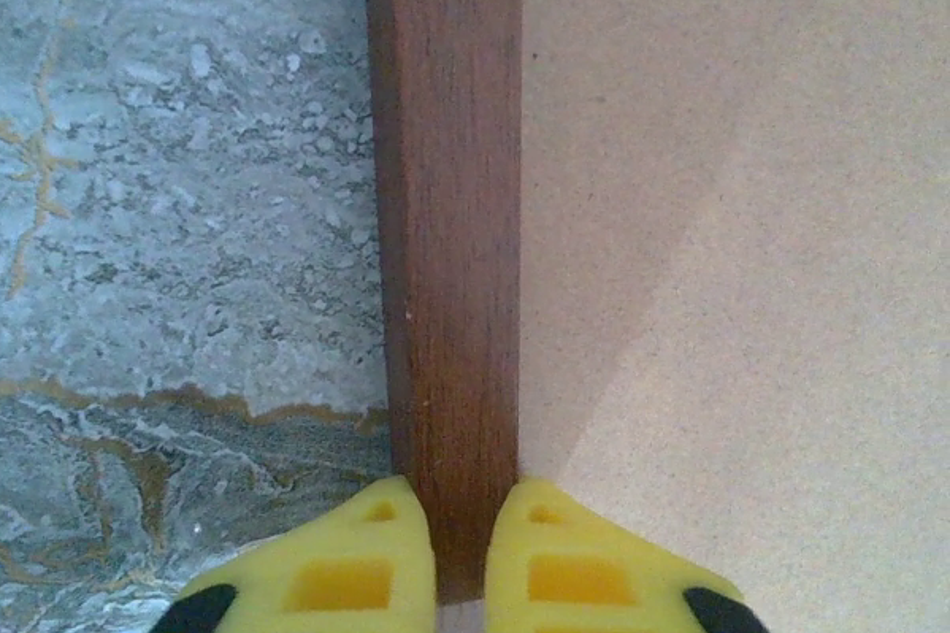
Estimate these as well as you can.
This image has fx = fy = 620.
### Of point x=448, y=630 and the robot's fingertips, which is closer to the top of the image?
The robot's fingertips

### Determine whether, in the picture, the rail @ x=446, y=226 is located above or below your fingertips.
Above

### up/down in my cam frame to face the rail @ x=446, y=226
Up

